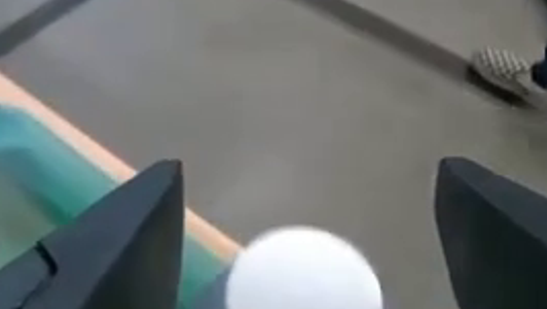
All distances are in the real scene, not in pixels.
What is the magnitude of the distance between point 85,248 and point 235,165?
4.253 ft

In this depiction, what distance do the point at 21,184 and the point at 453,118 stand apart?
1.318m

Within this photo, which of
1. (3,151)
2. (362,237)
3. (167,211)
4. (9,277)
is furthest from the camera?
(362,237)

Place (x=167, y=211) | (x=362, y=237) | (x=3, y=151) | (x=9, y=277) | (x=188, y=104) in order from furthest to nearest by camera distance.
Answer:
(x=188, y=104), (x=362, y=237), (x=3, y=151), (x=167, y=211), (x=9, y=277)

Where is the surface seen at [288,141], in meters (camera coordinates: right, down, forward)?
(0.031, -0.031, 1.418)

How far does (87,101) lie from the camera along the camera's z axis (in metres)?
1.436

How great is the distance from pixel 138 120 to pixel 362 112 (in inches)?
19.34

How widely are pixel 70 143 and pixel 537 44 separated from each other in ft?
5.321

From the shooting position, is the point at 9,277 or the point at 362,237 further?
the point at 362,237

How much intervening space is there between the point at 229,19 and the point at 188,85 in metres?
0.245

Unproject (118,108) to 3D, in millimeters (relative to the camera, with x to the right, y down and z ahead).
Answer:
(-338, -102, 1435)

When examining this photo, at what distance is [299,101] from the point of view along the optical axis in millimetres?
1486

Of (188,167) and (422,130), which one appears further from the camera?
(422,130)

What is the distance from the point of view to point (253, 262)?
0.390ft

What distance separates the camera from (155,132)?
1400 mm

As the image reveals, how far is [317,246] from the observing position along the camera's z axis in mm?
120

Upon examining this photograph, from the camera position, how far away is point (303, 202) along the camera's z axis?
1326 millimetres

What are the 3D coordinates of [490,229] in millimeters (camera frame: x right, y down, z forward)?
(29, 10, 90)

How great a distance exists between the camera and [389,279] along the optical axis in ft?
4.076

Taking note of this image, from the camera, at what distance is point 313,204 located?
1325 mm

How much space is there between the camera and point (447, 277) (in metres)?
1.252

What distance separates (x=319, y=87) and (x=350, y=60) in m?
0.120

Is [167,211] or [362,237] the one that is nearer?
[167,211]
